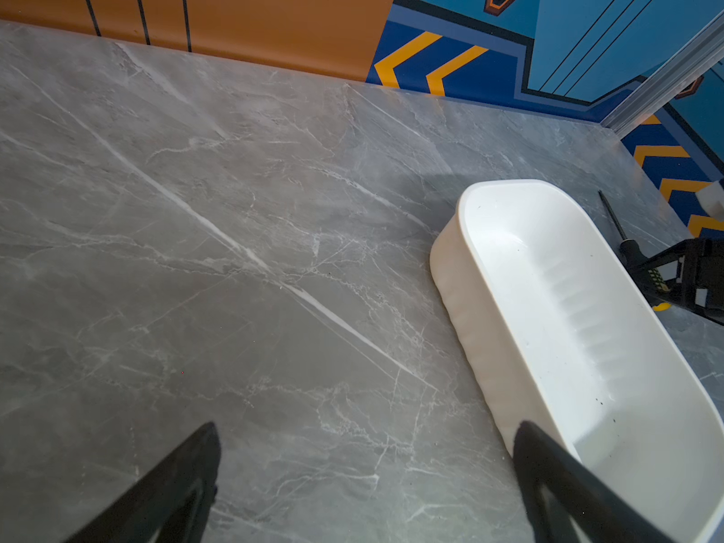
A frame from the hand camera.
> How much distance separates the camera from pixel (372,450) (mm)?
195mm
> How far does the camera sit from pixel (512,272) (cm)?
31.1cm
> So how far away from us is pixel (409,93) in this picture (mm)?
399mm
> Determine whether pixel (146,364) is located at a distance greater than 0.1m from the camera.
yes
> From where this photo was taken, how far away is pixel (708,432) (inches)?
8.6in
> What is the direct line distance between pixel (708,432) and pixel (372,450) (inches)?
10.0in
